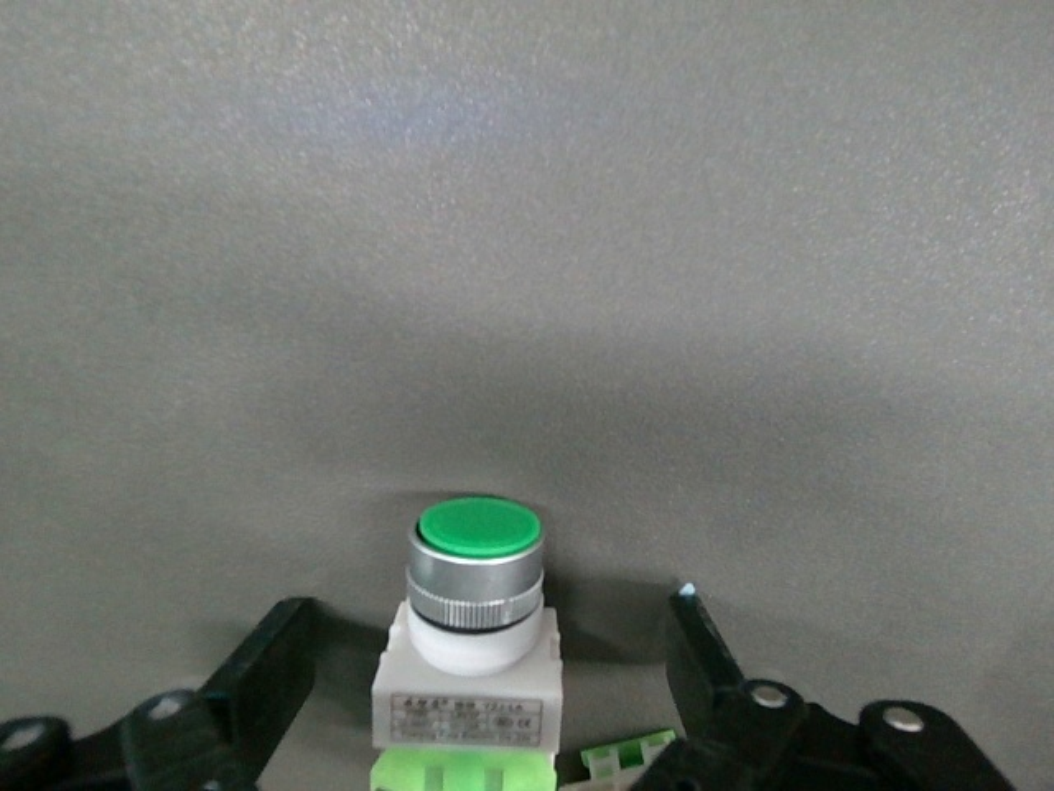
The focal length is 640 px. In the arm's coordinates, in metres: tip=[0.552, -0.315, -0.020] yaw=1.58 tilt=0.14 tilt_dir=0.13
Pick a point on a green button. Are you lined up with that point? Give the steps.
Green button: pixel (470, 526)
Going straight down, the gripper lands at: (492, 644)
Offset right in the picture: about -0.002 m
Offset up in the picture: about 0.046 m
Picture right, in the arm's axes = (cos(yaw), sin(yaw)) = (cos(1.58), sin(1.58)) = (-0.009, 1.000)
Picture up, in the arm's axes = (-sin(yaw), cos(yaw)) = (-1.000, -0.009)
Move = offset right * picture right + offset up * picture up = -0.002 * (-0.009, 1.000) + 0.046 * (-1.000, -0.009) = (-0.046, -0.002) m
New position = tip + move = (0.552, -0.315) + (-0.046, -0.002) = (0.506, -0.317) m
Distance to move = sqrt((-0.046)^2 + (-0.002)^2) = 0.046 m
Lined up (within 0.02 m)? 0.046 >= 0.02, so no
